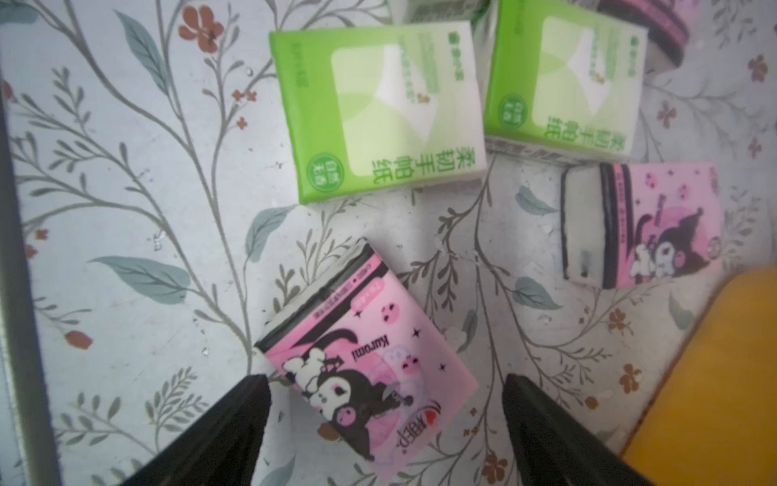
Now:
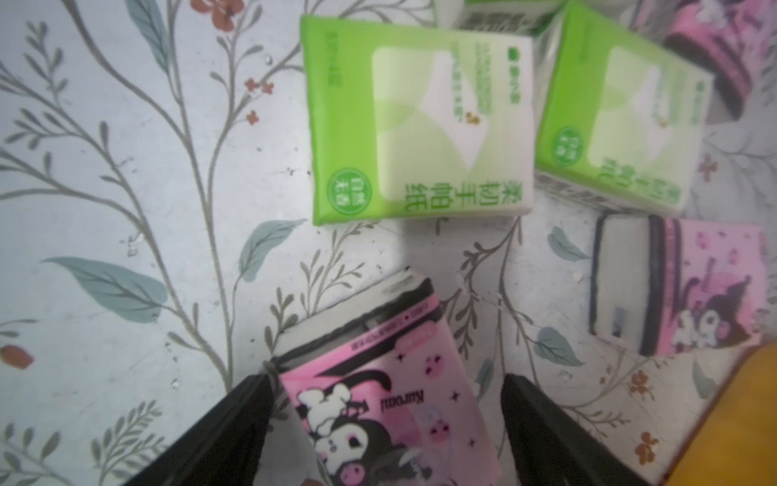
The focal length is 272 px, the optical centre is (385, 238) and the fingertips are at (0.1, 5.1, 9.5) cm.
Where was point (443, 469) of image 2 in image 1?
[422, 394]
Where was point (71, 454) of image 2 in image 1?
[131, 414]
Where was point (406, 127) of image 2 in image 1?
[366, 113]
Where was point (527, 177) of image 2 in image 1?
[478, 143]
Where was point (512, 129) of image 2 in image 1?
[459, 103]
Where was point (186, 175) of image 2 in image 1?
[193, 178]
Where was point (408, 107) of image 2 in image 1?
[366, 96]
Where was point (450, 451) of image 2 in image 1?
[424, 378]
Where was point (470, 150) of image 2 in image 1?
[424, 125]
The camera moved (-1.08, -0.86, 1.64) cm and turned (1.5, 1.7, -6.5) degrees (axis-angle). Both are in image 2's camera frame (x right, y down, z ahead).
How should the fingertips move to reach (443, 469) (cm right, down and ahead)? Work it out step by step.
Match in image 1: (422, 394)
Lens distortion: small
Without the rotation = (422, 394) rotated by (-1.5, -1.7, 6.5) degrees = (396, 406)
Disparity in y = 406 - 469 = -63 px
Pixels from centre = 406 - 238 = 168 px
Depth = (focal length * move down - pixels from centre * move ahead) / disparity = (272 * (-0.86) - 168 * 1.64) / (-63) = (-233.92 - 275.52) / (-63) = -509.44 / (-63) = 8.1 cm
Right of the camera: about 1.7 cm
Down from the camera: about 6.4 cm
Offset = (right, down, depth) - fingertips = (1.7, 6.4, 8.1) - (0.1, 5.1, 9.5) = (1.6, 1.3, -1.4) cm
Would the fingertips close on that exact spot? yes
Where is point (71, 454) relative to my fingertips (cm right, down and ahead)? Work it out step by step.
Match in image 1: (131, 414)
Lens distortion: small
Without the rotation = (131, 414) rotated by (-1.5, -1.7, 6.5) degrees = (91, 398)
Disparity in y = 398 - 454 = -56 px
Pixels from centre = 398 - 238 = 160 px
Depth = (focal length * move down - pixels from centre * move ahead) / disparity = (272 * (-0.86) - 160 * 1.64) / (-56) = (-233.92 - 262.4) / (-56) = -496.32 / (-56) = 8.9 cm
Right of the camera: about -10.2 cm
Down from the camera: about 6.6 cm
Offset = (right, down, depth) - fingertips = (-10.2, 6.6, 8.9) - (0.1, 5.1, 9.5) = (-10.3, 1.5, -0.6) cm
Would the fingertips close on that exact spot? no
